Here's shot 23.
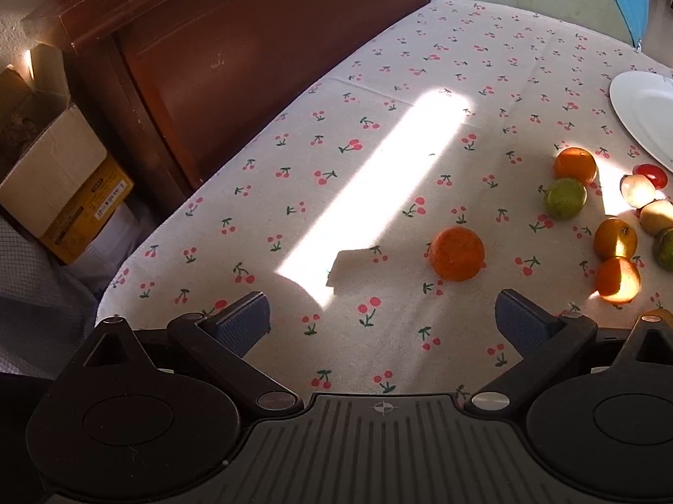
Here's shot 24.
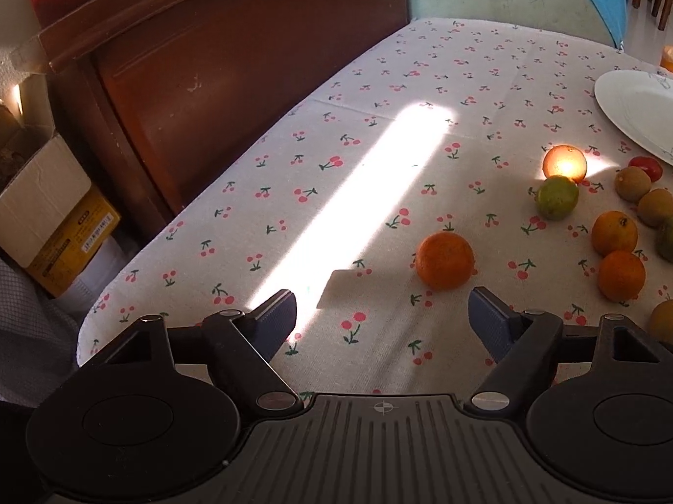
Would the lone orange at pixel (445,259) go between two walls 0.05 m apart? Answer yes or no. yes
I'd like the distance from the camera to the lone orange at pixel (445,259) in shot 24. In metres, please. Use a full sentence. Looking through the camera, the lone orange at pixel (445,259) in shot 24 is about 0.186 m away.
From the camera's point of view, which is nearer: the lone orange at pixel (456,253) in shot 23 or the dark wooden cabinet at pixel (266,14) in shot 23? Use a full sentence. Comparing the lone orange at pixel (456,253) in shot 23 with the dark wooden cabinet at pixel (266,14) in shot 23, the nearer to the camera is the lone orange.
